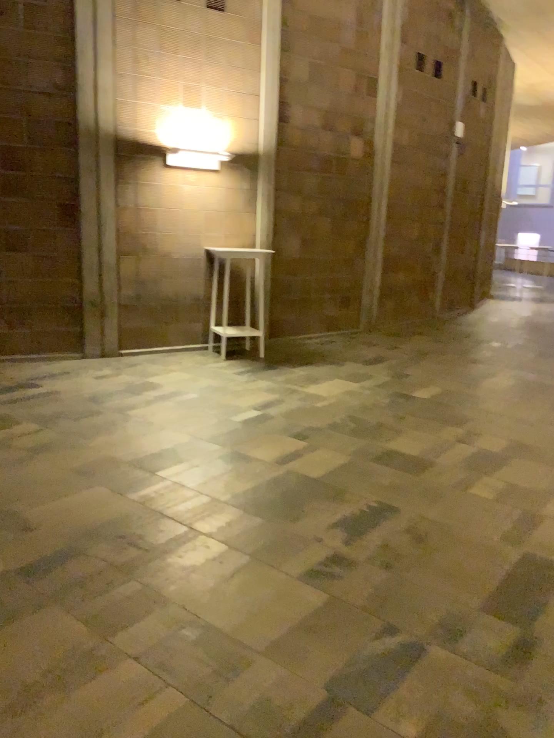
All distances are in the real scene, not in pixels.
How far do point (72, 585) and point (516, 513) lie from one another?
7.32 feet

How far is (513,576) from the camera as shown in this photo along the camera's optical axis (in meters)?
2.64

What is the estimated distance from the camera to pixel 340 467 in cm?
375

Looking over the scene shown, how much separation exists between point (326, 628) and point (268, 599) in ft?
0.89

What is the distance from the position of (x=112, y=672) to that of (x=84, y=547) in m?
0.81

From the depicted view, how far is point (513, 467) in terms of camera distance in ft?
12.7

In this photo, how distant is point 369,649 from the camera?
2.15m

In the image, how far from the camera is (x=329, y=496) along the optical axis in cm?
336

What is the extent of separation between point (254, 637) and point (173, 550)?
2.20 feet

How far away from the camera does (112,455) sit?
12.4 ft

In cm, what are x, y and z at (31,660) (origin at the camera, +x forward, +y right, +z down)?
(204, -81, 99)

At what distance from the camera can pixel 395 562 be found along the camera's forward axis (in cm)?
271

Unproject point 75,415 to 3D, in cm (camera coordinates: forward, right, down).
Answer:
(448, -147, 40)

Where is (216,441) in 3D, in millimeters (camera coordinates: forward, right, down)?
(4125, -399, 539)

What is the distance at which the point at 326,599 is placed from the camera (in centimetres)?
243

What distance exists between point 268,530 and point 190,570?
50cm

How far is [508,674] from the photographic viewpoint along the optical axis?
6.77 feet
